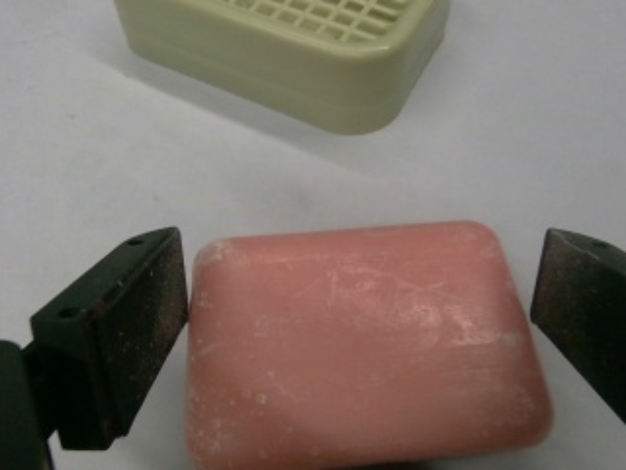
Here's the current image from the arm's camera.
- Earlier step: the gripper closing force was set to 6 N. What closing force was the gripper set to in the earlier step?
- The gripper closing force was set to 6 N.
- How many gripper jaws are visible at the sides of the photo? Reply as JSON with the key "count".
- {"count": 2}
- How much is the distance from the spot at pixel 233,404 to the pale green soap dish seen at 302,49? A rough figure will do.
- 105 mm
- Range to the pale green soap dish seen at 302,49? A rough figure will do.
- 134 mm
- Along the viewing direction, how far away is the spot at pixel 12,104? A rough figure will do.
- 166 mm
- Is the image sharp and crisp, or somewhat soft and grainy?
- Somewhat soft and grainy
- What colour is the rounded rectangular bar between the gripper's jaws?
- Pink
